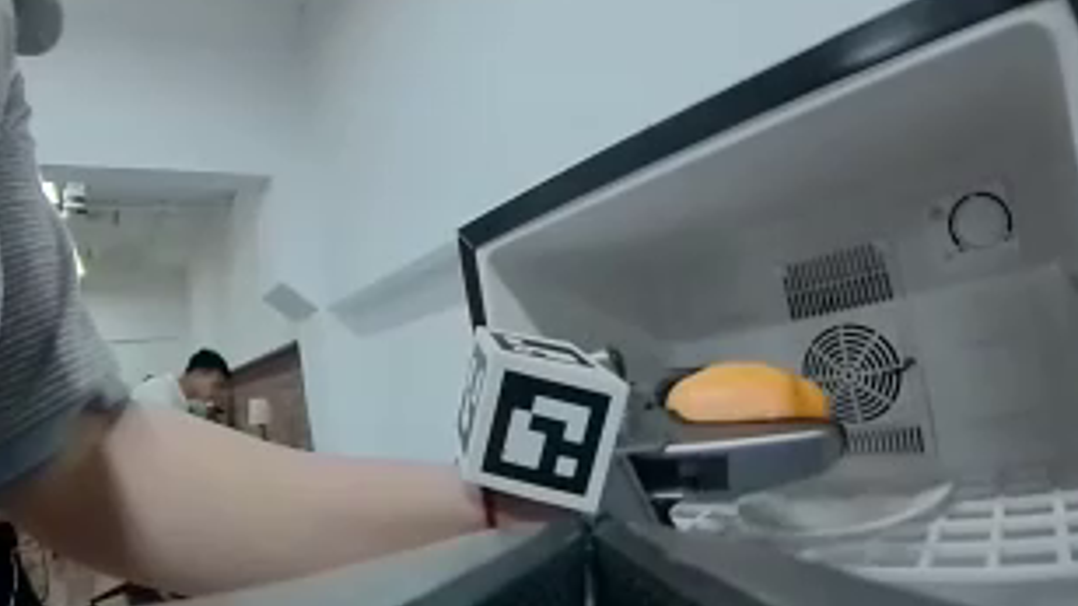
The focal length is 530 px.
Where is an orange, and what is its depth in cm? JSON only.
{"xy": [743, 394], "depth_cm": 27.3}
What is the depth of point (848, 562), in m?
0.254
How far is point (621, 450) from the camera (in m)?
0.239
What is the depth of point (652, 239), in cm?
41.0
